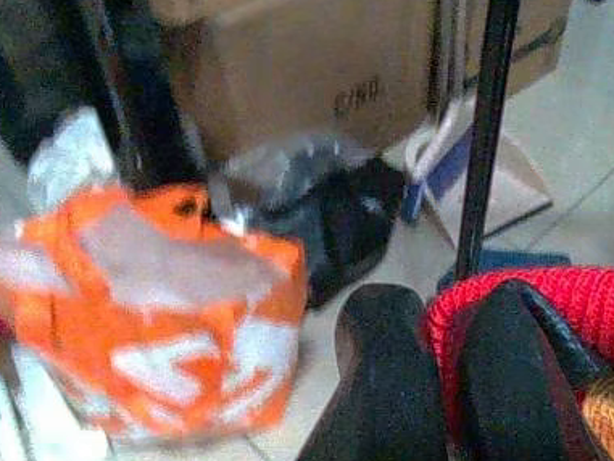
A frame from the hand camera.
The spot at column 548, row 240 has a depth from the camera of 110.7 cm.
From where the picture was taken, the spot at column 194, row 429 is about 81.9 cm away.
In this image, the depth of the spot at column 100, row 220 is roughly 78.9 cm.
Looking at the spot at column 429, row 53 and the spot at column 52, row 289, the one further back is the spot at column 429, row 53.
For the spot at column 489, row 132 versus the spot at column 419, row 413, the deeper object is the spot at column 489, row 132.
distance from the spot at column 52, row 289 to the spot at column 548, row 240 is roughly 78.0 cm
